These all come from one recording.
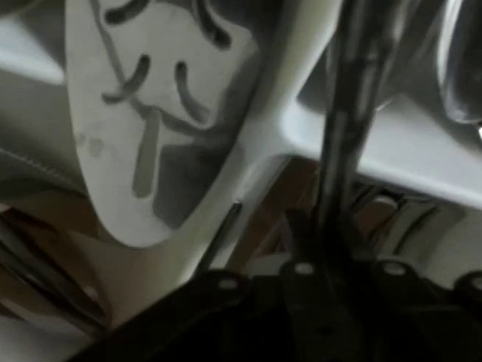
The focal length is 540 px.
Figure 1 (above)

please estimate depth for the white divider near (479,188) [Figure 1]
Approx. 0.174 metres.
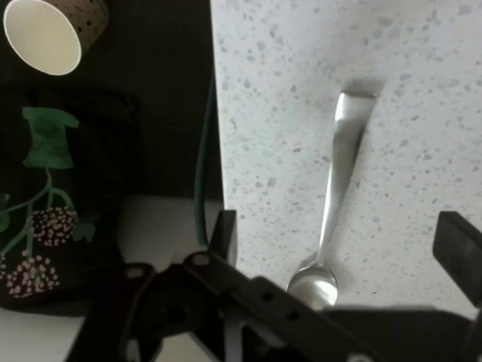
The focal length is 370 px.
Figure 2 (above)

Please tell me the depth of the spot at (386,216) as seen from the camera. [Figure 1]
Approx. 0.235 metres.
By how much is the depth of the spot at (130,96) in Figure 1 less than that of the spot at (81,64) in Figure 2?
0.432 metres.
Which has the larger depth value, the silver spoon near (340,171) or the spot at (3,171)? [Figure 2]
The spot at (3,171).
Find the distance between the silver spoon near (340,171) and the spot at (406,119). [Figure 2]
Approx. 0.036 metres.
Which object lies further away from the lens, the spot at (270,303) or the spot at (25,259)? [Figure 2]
The spot at (25,259).
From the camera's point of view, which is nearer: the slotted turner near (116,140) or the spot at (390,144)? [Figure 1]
The slotted turner near (116,140).
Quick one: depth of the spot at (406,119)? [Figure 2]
Approx. 0.154 metres.
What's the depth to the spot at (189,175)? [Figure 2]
Approx. 0.706 metres.
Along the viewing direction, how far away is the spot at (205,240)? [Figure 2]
Approx. 0.305 metres.
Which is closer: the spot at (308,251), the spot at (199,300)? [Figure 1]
The spot at (199,300).
